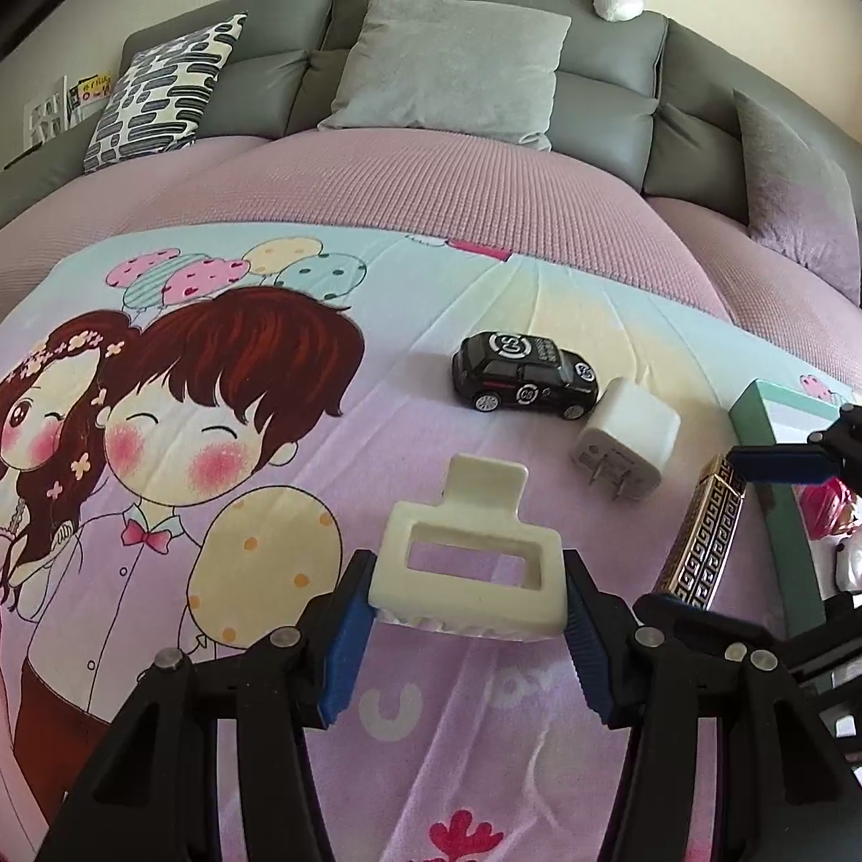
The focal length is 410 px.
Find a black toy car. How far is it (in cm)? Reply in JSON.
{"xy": [524, 375], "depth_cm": 17.6}
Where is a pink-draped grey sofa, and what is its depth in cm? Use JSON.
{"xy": [465, 180], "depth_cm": 38.8}
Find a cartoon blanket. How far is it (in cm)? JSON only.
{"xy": [199, 465], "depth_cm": 14.7}
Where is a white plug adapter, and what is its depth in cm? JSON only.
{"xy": [627, 438], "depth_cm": 16.2}
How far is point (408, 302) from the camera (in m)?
0.22
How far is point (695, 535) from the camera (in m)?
0.14
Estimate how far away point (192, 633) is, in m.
0.11
